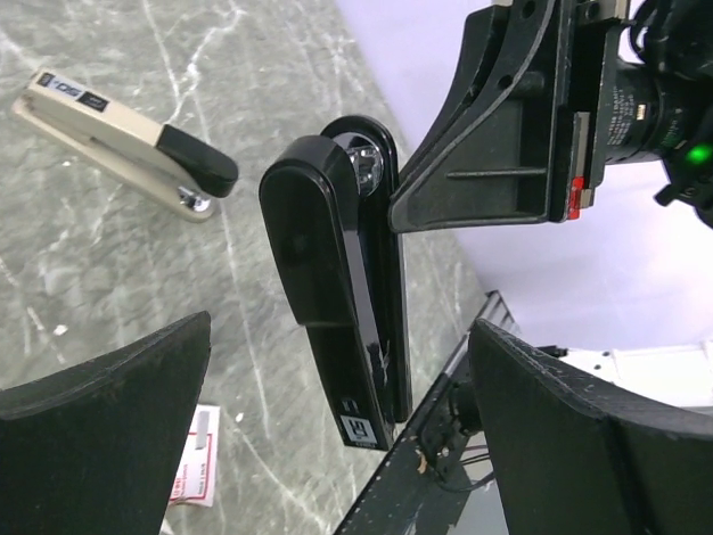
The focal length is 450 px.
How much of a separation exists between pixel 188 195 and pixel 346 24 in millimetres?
495

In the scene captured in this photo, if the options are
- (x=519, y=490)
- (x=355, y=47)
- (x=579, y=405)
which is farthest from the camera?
(x=355, y=47)

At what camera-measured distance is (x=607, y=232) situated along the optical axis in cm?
67.4

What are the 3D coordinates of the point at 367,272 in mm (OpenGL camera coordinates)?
(5, -2, -192)

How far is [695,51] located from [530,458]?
0.229 m

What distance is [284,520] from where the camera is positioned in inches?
13.68

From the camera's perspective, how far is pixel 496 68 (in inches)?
7.80

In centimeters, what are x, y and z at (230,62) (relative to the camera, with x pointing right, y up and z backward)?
(-13.7, 22.3, -48.3)

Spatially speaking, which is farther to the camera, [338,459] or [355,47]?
[355,47]

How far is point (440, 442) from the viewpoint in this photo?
20.36 inches

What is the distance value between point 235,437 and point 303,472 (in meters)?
0.074

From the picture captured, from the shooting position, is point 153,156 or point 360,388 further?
point 153,156

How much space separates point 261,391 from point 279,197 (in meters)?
0.269

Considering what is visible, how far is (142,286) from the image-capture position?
1.075 feet

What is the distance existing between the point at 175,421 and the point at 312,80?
0.552 m

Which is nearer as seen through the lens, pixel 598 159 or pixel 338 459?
pixel 598 159

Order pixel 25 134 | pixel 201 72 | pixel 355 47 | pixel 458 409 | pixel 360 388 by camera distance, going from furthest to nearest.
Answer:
pixel 355 47, pixel 458 409, pixel 201 72, pixel 25 134, pixel 360 388

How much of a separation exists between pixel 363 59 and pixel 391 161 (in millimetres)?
610

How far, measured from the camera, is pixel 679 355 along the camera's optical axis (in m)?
0.426

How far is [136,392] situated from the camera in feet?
0.329

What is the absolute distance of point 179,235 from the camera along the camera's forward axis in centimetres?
36.5

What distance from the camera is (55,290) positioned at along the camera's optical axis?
28.4cm

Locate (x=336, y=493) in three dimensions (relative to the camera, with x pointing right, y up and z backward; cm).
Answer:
(-1.8, -20.2, -39.4)
